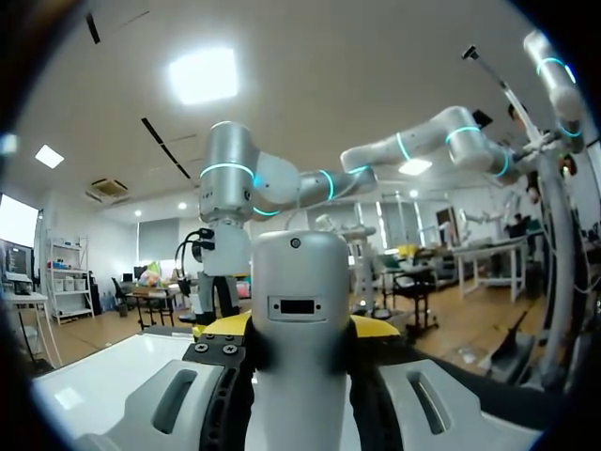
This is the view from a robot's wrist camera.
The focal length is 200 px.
Subtracting the depth of the point at 235,304 from that of the point at 438,262 gives 3.4 meters.
Of the two, the point at 408,77 and the point at 454,261, the one nearest the camera is the point at 408,77.
The camera sees the point at 201,157 at a depth of 2.6 meters.
From the look of it, the point at 366,211 is 4.9 meters from the camera.
The camera sees the point at 387,175 at a depth of 4.2 meters.
